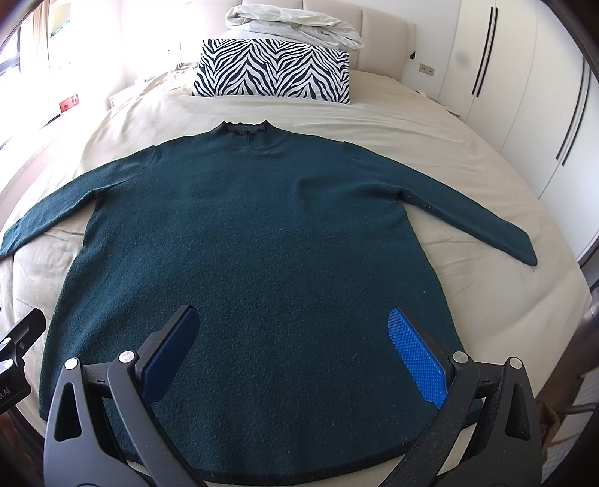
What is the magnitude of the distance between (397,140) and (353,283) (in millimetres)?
454

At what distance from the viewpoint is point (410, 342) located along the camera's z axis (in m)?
0.083

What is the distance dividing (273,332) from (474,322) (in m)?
0.243

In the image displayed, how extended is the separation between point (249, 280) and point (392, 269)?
160 mm

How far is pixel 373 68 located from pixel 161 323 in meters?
2.133

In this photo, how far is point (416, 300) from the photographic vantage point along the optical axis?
22.2 cm

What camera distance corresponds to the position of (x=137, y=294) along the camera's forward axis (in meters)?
0.201

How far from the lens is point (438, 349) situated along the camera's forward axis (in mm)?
68

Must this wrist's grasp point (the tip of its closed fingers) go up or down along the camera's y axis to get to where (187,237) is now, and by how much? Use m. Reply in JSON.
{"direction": "up", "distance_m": 0.042}

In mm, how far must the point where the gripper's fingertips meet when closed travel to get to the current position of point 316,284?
106

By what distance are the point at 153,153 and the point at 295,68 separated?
61.2 cm

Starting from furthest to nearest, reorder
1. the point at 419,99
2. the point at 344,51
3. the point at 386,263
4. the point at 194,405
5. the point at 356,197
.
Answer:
the point at 419,99 > the point at 344,51 > the point at 356,197 > the point at 386,263 > the point at 194,405

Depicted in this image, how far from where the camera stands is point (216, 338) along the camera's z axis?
188 mm

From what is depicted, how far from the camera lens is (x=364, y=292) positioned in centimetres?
22.9

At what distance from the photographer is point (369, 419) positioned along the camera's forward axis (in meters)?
0.146

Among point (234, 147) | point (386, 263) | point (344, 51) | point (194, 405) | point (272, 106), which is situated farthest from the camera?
point (344, 51)

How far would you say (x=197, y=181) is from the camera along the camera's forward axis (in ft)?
1.100

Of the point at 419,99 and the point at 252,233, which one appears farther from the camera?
the point at 419,99

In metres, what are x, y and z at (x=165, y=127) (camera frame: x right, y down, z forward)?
(-0.328, -0.293, 0.477)

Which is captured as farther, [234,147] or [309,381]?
[234,147]

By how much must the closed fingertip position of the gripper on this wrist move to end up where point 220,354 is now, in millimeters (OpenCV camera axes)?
(-65, 61, 50)

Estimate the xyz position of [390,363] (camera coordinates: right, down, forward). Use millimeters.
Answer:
(91, 113, 180)

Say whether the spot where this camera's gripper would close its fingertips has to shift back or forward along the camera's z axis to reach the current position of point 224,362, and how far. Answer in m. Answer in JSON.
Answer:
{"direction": "forward", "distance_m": 0.045}

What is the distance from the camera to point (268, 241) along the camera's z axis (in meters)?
0.265

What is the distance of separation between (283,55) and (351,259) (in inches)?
32.43

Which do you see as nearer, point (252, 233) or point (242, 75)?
point (252, 233)

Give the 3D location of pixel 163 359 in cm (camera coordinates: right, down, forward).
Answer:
(-4.9, 4.5, 7.0)
